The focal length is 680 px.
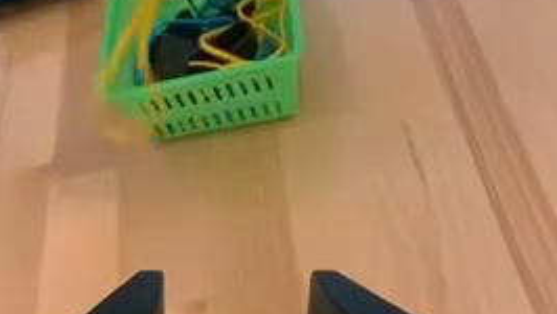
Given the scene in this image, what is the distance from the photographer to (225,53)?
0.393 m

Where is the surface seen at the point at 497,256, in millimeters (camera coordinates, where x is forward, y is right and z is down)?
(318, 95, 45)

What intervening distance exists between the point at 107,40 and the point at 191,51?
0.049 meters

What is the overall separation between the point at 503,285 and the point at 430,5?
0.188 m

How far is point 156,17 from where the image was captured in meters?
0.451

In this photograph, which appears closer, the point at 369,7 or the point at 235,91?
the point at 235,91

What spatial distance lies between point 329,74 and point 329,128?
0.139 feet

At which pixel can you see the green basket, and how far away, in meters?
[223, 9], 0.432 meters

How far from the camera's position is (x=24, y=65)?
482 mm

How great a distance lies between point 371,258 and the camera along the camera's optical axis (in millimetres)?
329

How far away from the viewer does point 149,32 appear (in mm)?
427

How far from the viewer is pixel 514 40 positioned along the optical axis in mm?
397

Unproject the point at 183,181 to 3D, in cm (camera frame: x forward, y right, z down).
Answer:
(38.3, -5.5, 1.4)

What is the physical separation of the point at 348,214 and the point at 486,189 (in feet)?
0.214

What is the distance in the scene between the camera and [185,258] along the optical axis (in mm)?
349

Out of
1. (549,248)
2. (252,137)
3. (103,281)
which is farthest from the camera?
(252,137)

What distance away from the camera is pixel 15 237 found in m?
0.382

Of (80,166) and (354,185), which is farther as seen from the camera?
(80,166)
